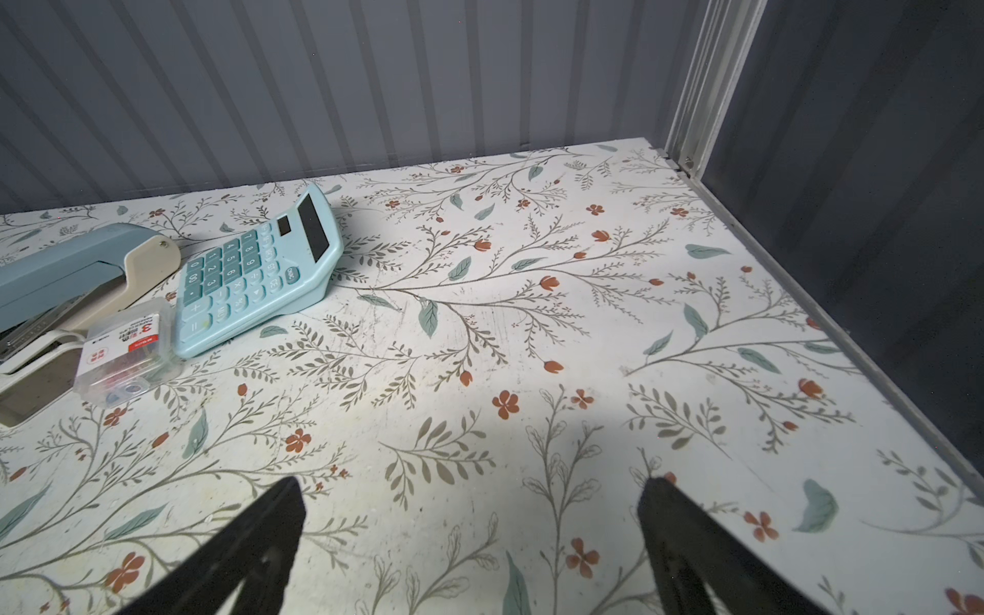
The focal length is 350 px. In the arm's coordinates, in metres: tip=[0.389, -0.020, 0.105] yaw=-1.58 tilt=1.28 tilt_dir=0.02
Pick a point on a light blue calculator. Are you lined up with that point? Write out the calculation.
Light blue calculator: at (258, 278)
Spot straight below the gripper: (492, 577)
Offset right in the image ≈ -0.184 m
Offset up in the image ≈ 0.177 m
Image right, in the arm's axes = (cos(yaw), sin(yaw)) = (cos(-1.58), sin(-1.58)) = (-0.009, -1.000)
Image up, in the arm's axes = (-sin(yaw), cos(yaw)) = (1.000, -0.009)
Move = offset right * image right + offset up * image up = -0.184 * (-0.009, -1.000) + 0.177 * (1.000, -0.009) = (0.179, 0.182) m
Goal = tip + move = (0.389, -0.020) + (0.179, 0.182) = (0.568, 0.162) m
Length of the move = sqrt(0.179^2 + 0.182^2) = 0.255 m
Lined up (within 0.02 m)? 0.255 >= 0.02, so no
